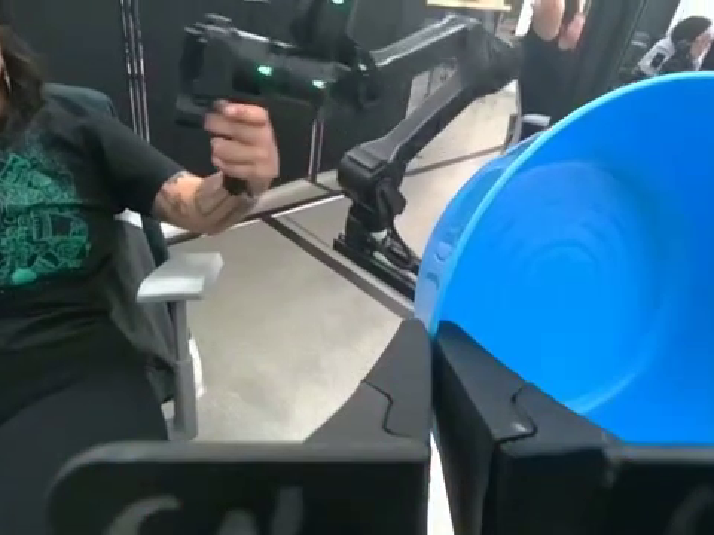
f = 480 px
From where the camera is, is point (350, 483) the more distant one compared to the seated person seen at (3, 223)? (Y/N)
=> N
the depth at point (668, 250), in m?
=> 0.152m
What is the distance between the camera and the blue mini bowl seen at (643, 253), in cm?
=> 15.2cm
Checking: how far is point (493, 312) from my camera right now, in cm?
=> 14.4cm
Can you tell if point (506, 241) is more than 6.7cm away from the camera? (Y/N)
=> Y
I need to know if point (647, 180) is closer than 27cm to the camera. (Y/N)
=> Y
